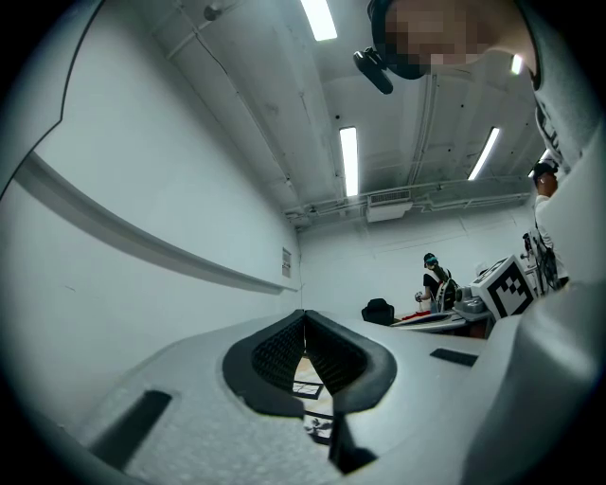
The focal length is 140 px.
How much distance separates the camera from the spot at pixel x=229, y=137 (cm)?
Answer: about 157.5 cm
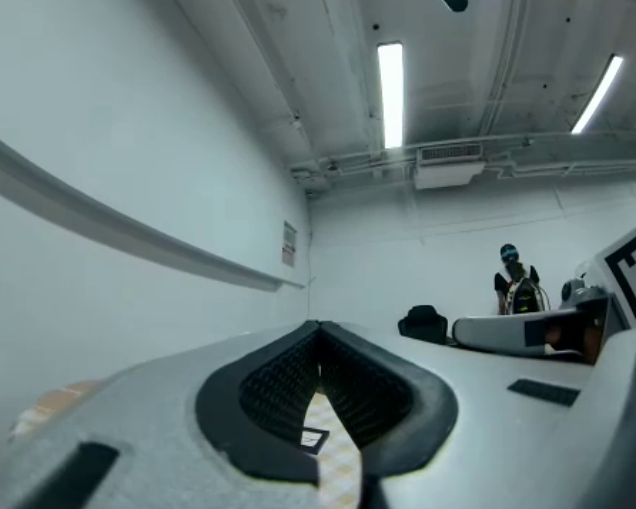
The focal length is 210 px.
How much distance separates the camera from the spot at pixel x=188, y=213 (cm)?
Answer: about 128.3 cm
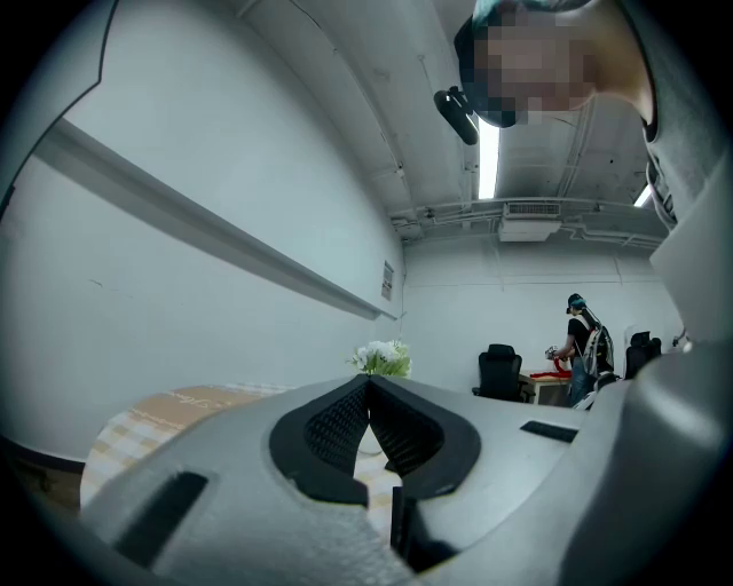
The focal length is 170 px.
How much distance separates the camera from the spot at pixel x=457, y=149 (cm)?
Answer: about 160.6 cm
